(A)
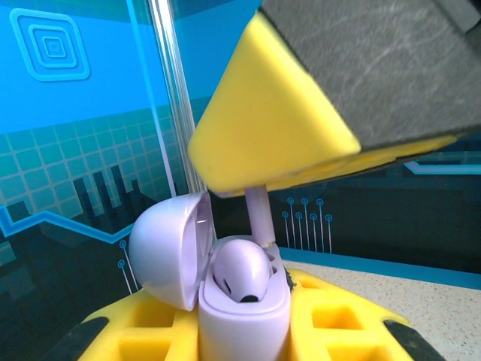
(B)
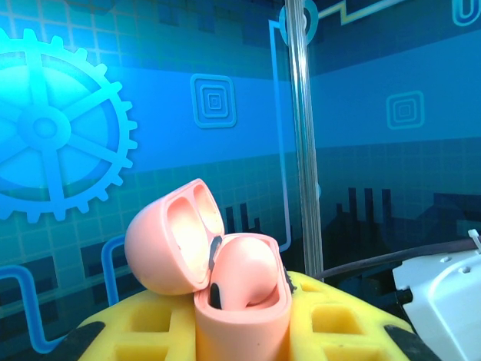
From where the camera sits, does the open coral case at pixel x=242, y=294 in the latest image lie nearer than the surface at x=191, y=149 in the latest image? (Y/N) Y
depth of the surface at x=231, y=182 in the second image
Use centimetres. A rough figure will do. 69 cm
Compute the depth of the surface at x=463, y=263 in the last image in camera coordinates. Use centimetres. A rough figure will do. 19 cm
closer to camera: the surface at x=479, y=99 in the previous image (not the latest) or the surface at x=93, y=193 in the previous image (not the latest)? the surface at x=479, y=99 in the previous image (not the latest)
